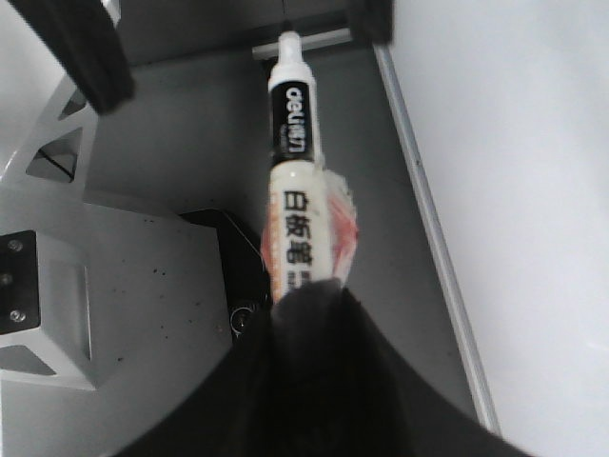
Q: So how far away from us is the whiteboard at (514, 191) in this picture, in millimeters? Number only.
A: 350
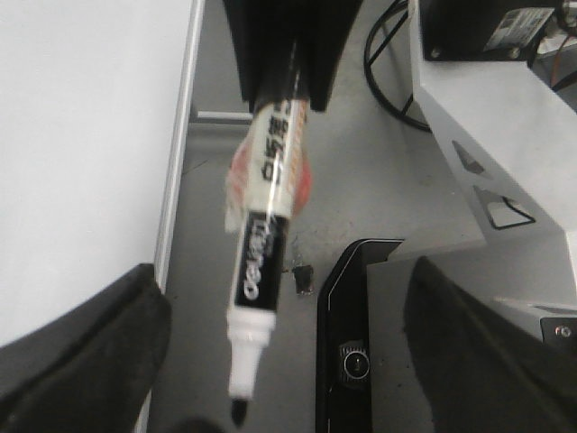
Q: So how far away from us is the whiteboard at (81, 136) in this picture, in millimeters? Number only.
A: 369
